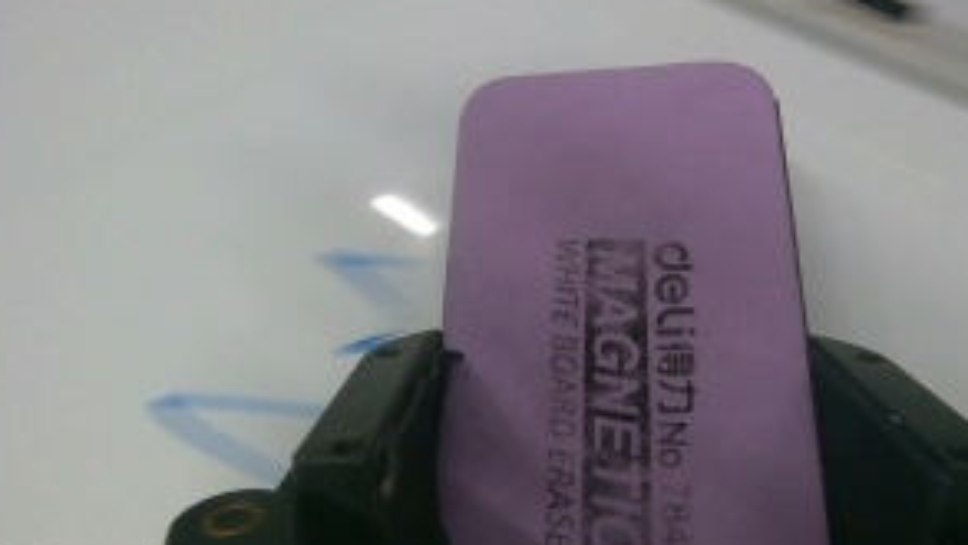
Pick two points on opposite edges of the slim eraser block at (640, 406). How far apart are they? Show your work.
Real span ≈ 4.2 cm
Edge pixels: (447, 406), (811, 406)
Span in the image = 811 - 447 = 364 px
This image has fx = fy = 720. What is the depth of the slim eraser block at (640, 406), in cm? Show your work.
Depth = focal length · real span / span in the image = 720 · 4.2 / 364 = 8.3 cm
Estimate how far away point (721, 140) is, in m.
0.093
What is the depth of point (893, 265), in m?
0.133
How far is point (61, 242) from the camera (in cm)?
14.5
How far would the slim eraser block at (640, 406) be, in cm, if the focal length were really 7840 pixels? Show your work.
Depth = focal length · real span / span in the image = 7840 · 4.2 / 364 = 90.5 cm
